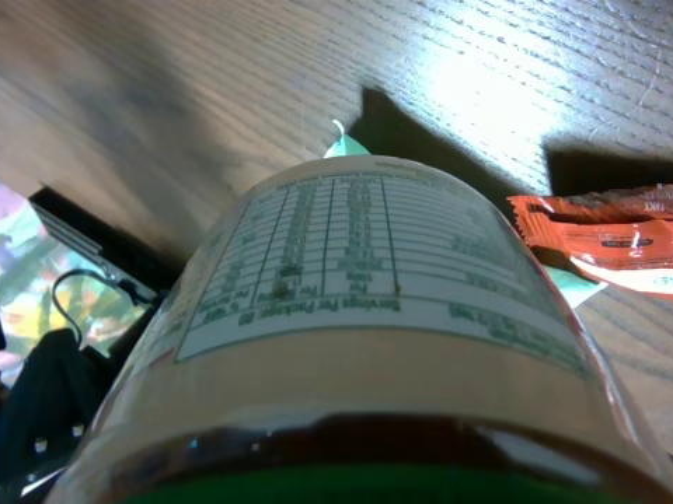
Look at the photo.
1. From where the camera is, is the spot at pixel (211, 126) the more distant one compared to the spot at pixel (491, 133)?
Yes.
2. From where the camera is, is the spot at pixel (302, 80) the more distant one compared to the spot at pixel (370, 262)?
Yes.
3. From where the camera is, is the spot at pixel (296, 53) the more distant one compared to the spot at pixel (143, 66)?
No.
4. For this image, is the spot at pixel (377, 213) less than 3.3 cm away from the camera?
No.
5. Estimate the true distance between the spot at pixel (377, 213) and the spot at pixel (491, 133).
Approximately 11.4 cm.
